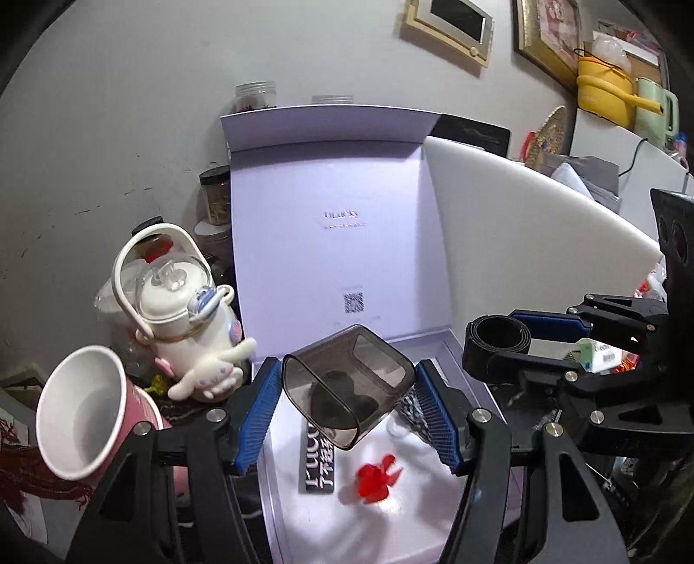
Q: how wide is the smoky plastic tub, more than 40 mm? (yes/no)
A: yes
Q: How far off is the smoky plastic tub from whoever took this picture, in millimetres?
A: 98
